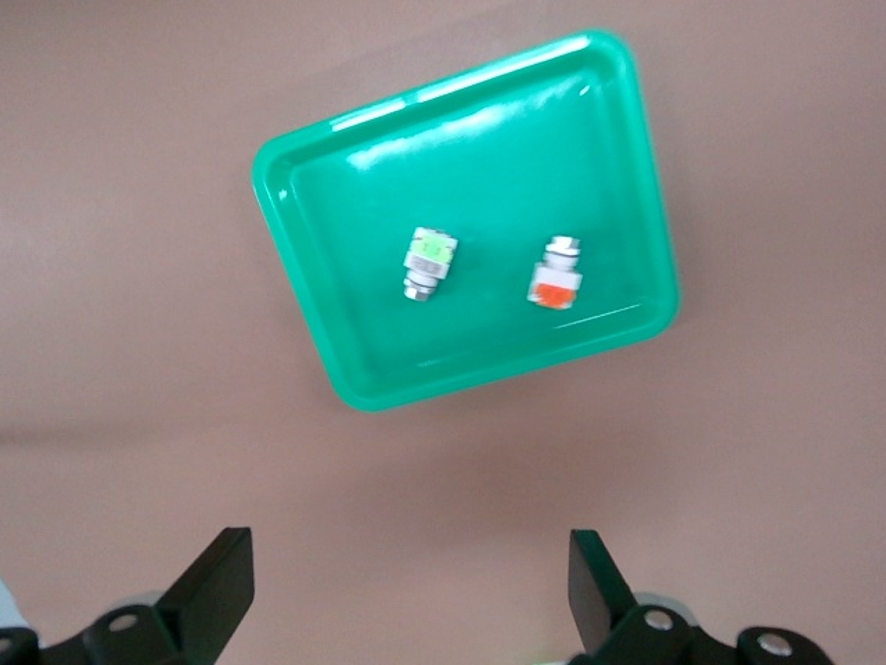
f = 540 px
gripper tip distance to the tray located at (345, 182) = 0.39 m
